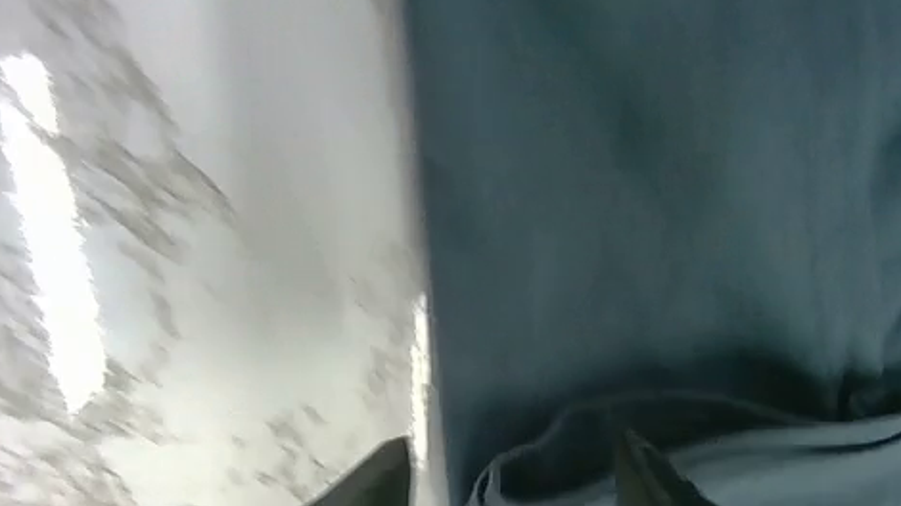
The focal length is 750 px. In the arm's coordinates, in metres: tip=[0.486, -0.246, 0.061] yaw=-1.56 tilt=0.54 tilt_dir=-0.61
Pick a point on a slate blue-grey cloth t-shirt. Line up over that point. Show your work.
Slate blue-grey cloth t-shirt: pixel (769, 156)
Going straight down, the gripper lands at: (457, 365)
Gap right in the image ≈ 0.079 m
Gap up in the image ≈ 0.047 m
Image right, in the arm's axes = (cos(yaw), sin(yaw)) = (cos(-1.56), sin(-1.56)) = (0.011, -1.000)
Image up, in the arm's axes = (-sin(yaw), cos(yaw)) = (1.000, 0.011)
Move = gap right × image right + gap up × image up = 0.079 × (0.011, -1.000) + 0.047 × (1.000, 0.011) = (0.048, -0.078) m
New position = tip + move = (0.486, -0.246) + (0.048, -0.078) = (0.534, -0.324) m
Distance to move = √(0.048² + (-0.078)²) = 0.092 m
Lined up before the move (within 0.02 m)? 0.092 ≥ 0.02, so no
